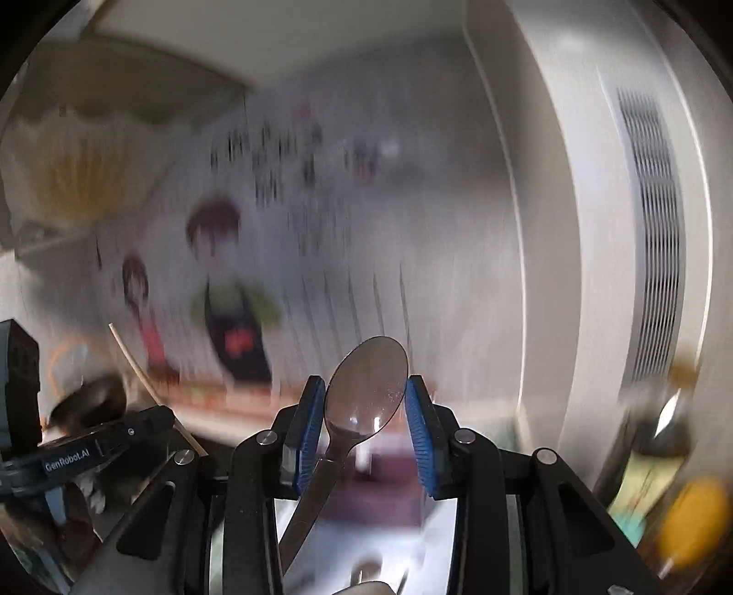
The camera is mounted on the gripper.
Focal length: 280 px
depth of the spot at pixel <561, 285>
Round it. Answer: 0.21 meters
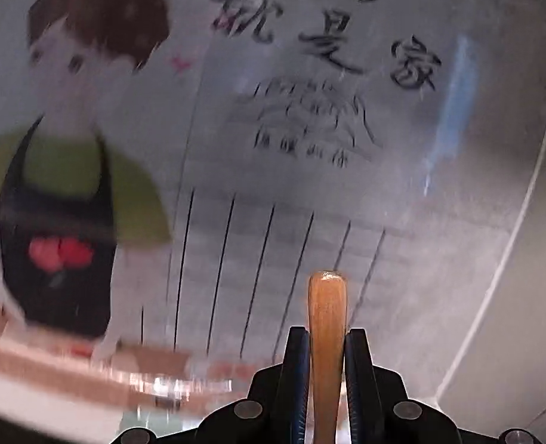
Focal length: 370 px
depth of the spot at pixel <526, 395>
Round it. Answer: 0.31 meters
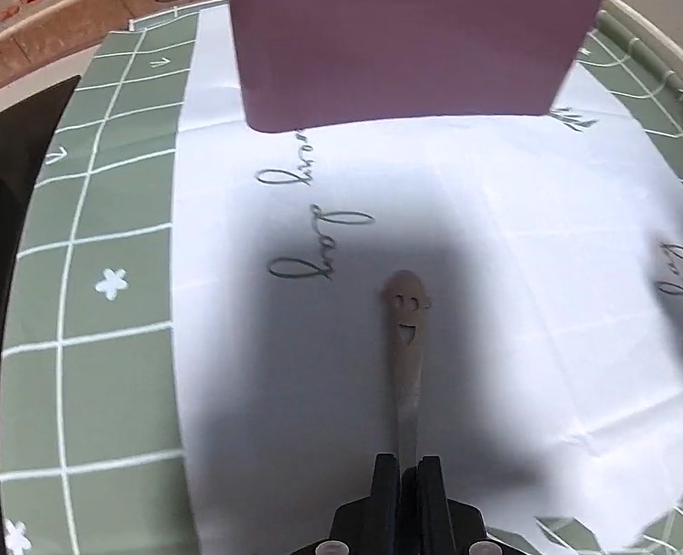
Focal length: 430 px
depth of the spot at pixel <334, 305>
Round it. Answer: 0.15 meters
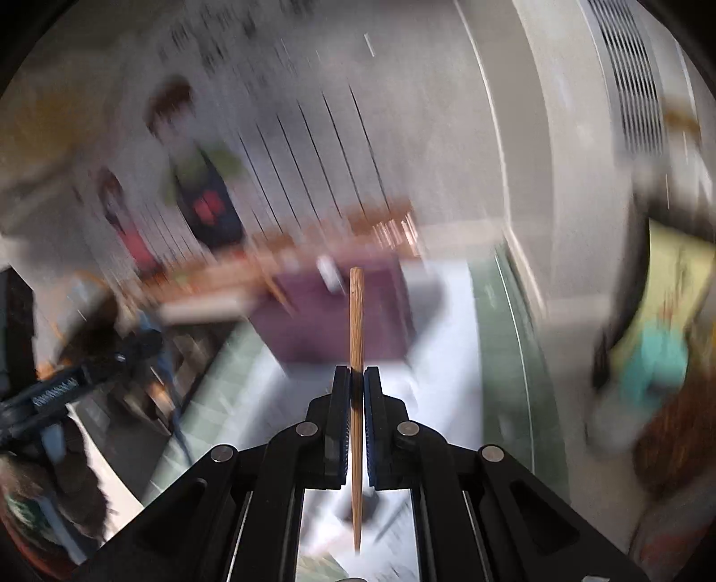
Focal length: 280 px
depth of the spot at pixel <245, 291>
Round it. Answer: 0.59 meters
